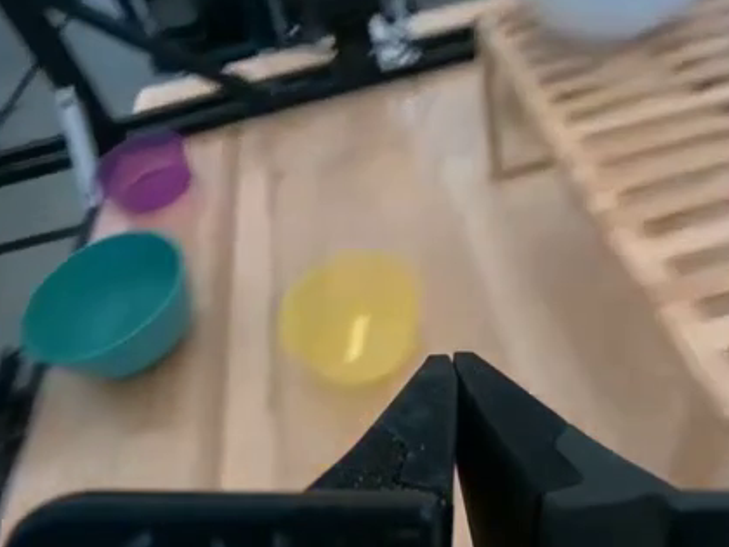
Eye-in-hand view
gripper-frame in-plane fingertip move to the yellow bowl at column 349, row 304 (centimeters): 5 left, 14 down
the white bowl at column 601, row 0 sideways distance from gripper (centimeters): 11 right
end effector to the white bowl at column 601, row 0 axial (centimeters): 26
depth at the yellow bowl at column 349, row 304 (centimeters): 50
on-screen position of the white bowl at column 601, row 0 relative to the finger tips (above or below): above
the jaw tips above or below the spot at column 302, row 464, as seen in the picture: above
